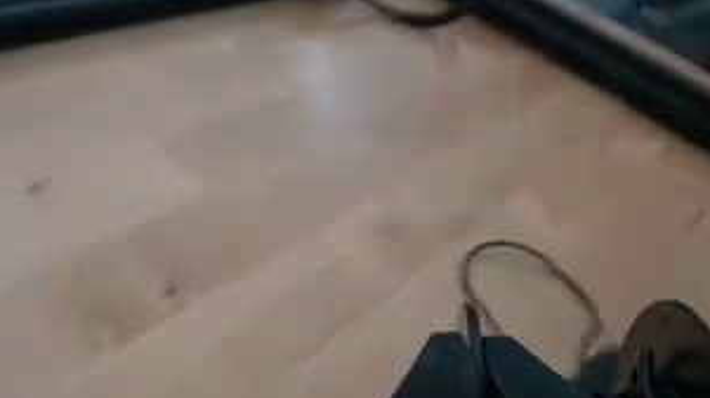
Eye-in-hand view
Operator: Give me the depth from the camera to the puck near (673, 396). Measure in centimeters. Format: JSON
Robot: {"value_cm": 12.5}
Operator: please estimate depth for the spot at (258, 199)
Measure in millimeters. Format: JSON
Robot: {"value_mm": 340}
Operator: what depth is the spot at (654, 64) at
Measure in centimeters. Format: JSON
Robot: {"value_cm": 61.1}
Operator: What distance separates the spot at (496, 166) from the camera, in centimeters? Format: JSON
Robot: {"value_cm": 43.1}
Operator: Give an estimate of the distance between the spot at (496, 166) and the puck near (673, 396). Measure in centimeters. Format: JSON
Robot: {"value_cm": 31.2}
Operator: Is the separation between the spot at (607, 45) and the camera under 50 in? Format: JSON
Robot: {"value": true}
